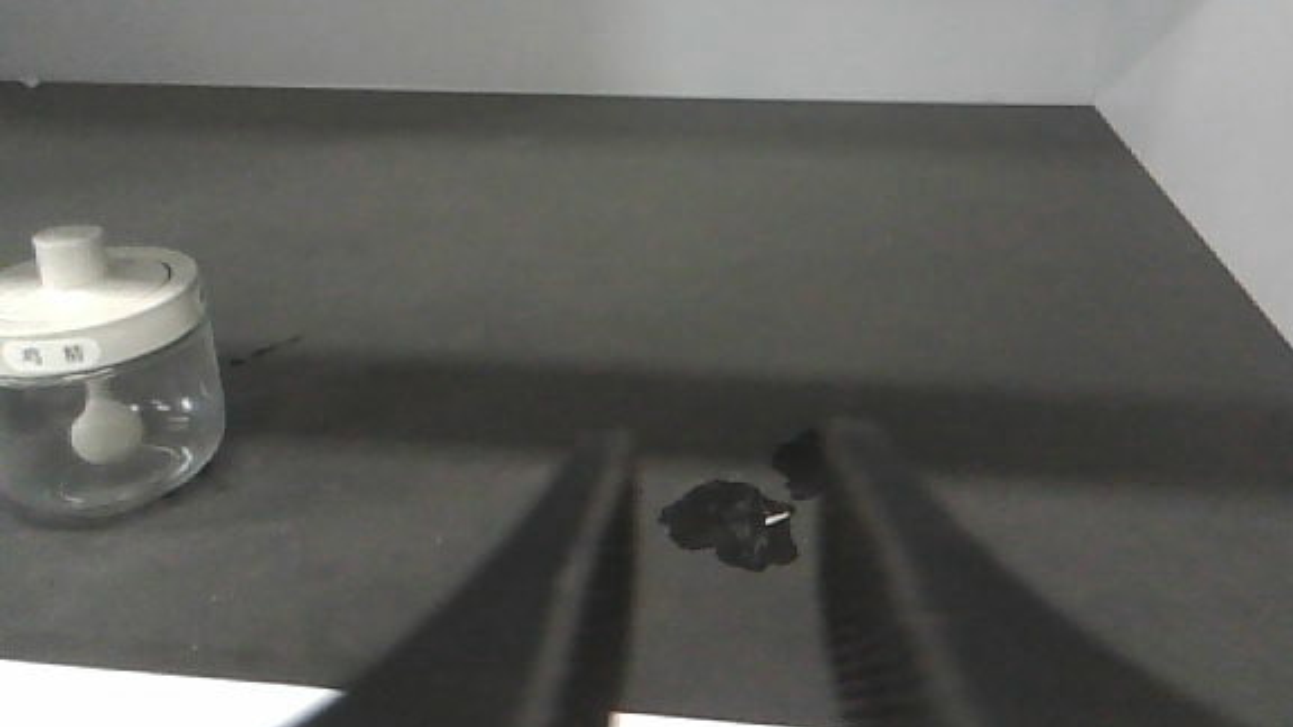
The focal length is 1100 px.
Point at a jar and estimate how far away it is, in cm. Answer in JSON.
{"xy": [113, 396], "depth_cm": 39.4}
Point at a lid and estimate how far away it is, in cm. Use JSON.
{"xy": [93, 306], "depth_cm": 39.4}
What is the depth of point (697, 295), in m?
0.600
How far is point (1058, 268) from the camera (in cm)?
63.0
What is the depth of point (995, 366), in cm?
52.4
